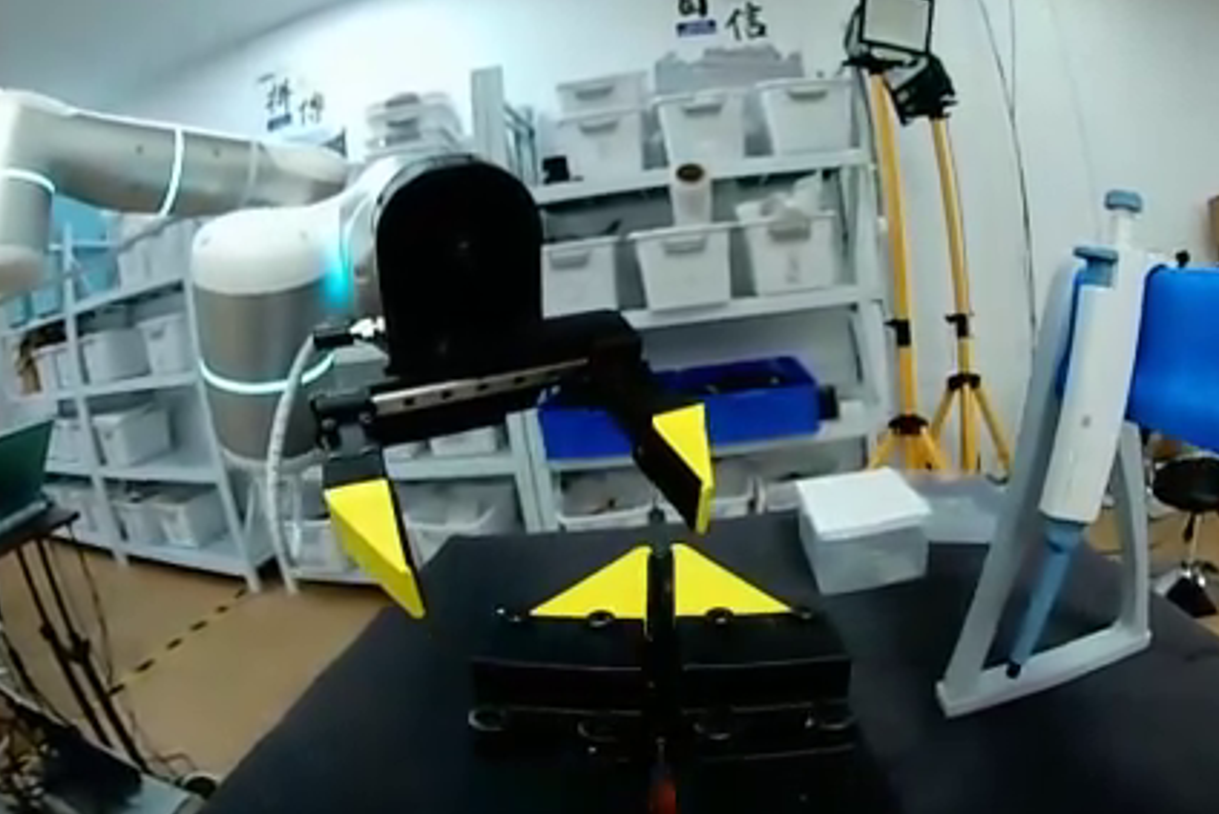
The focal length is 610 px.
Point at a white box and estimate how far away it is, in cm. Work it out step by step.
Pixel: (682, 260)
Edges: (642, 270), (728, 264)
Size in pixels = sqrt((728 - 642)^2 + (270 - 264)^2) = 86 px
Real size ≈ 24.8 cm
Distance = focal length * real size / size in pixels = 610 * 24.8 / 86 = 175.9 cm
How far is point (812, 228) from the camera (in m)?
1.750
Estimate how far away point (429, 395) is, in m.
0.219
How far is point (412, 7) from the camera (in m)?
2.291
